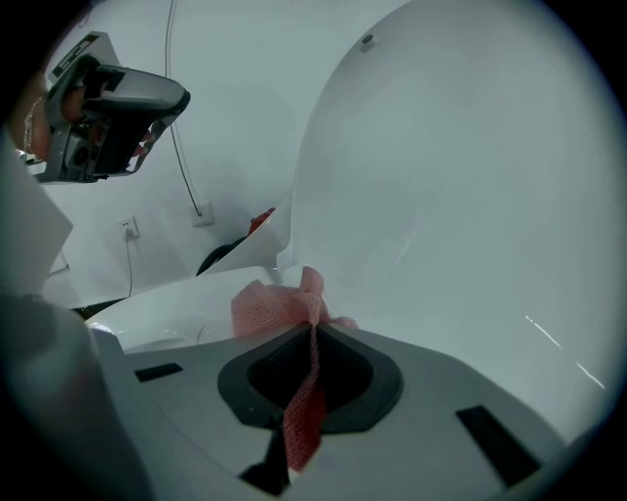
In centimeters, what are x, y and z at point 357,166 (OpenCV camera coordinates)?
(3.8, -7.4, 11.9)

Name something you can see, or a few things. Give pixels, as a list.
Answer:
- raised white toilet lid (460, 195)
- pink mesh cloth (276, 307)

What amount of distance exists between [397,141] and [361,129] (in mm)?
37

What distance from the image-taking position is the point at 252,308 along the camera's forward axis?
0.393 feet

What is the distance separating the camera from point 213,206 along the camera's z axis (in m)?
0.535

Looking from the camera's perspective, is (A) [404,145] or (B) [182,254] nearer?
(A) [404,145]

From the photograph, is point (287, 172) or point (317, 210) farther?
point (287, 172)

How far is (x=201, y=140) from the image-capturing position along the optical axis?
0.410 m

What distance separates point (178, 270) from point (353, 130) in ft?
2.656

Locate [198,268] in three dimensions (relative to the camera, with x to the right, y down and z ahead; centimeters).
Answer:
(-54.1, 8.7, 58.3)

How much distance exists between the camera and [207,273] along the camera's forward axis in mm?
181

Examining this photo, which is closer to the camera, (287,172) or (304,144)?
(304,144)

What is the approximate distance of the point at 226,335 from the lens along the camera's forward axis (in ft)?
0.366

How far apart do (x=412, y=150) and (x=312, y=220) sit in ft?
0.395

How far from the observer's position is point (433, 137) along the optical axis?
0.070 m

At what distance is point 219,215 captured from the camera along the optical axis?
562 mm

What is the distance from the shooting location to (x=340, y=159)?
12.9cm

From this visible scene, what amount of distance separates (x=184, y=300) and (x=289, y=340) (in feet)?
0.479
